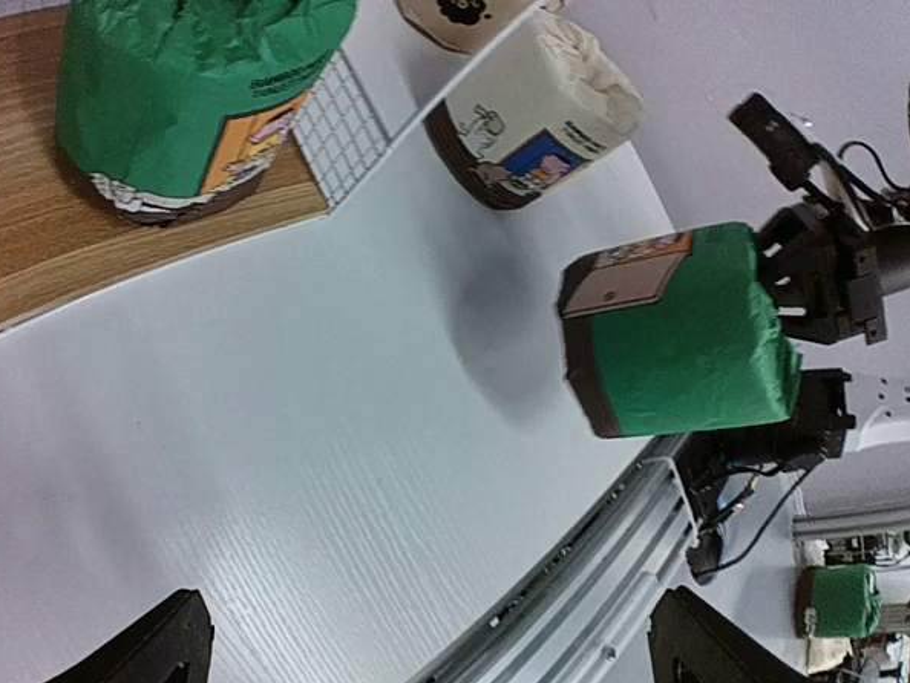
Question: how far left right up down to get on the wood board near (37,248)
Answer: 0.18m left and 0.05m up.

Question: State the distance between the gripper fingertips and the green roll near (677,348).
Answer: 0.20m.

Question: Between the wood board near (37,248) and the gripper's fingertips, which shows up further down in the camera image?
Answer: The gripper's fingertips.

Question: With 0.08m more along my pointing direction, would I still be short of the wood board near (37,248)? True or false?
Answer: True.

